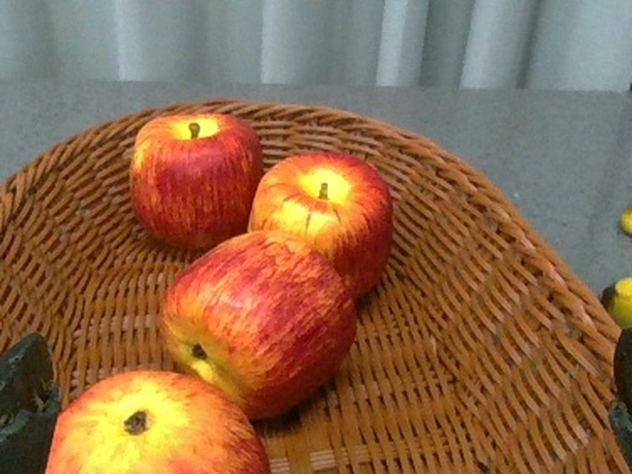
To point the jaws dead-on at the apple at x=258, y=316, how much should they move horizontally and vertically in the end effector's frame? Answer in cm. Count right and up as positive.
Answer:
[-0.9, -8.2]
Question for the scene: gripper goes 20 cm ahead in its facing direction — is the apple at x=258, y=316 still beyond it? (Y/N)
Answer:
N.
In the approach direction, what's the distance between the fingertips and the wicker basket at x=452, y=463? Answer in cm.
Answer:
9.0
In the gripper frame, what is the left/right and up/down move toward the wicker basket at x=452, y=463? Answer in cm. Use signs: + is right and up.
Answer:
[6.3, -14.1]
